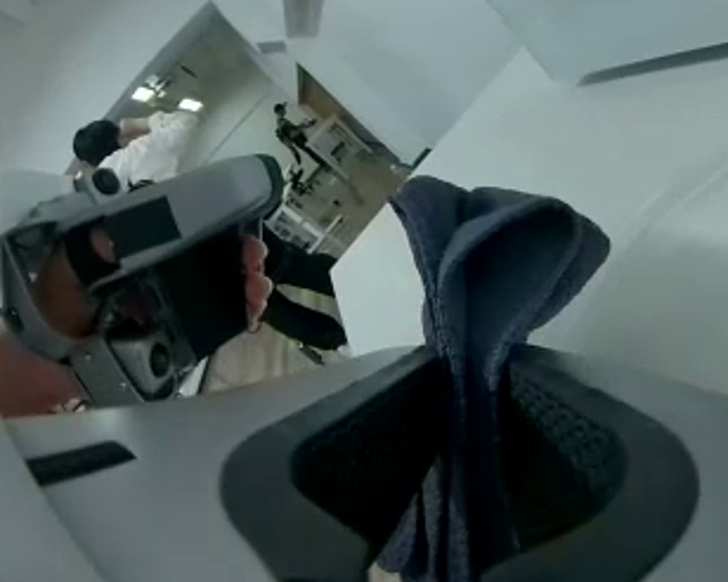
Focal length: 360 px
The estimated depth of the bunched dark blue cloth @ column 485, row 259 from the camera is 9.7 cm.
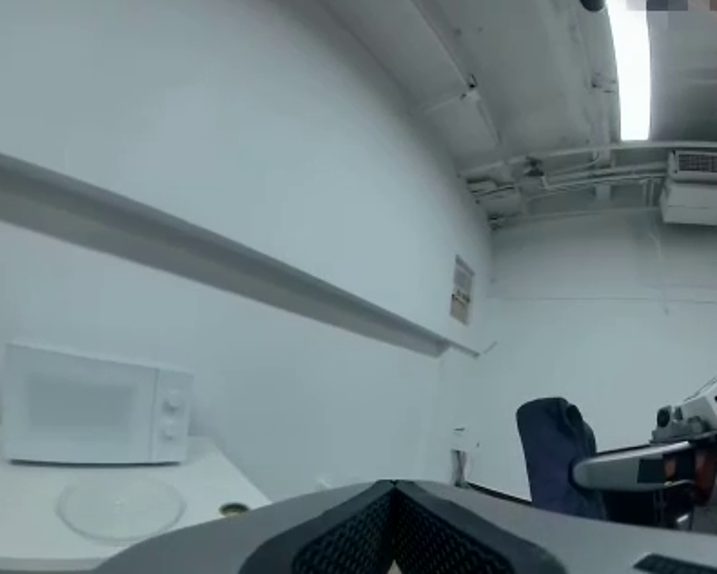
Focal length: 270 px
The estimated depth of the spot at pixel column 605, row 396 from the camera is 179.1 cm.
